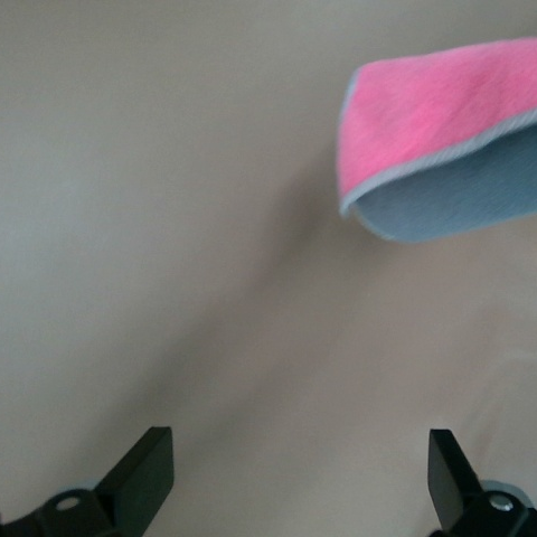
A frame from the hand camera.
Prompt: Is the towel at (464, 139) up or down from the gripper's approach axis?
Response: Up

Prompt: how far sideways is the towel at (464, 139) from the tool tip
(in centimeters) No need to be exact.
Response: Right 9 cm

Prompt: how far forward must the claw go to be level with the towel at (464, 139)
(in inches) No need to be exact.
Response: Roughly 4 in

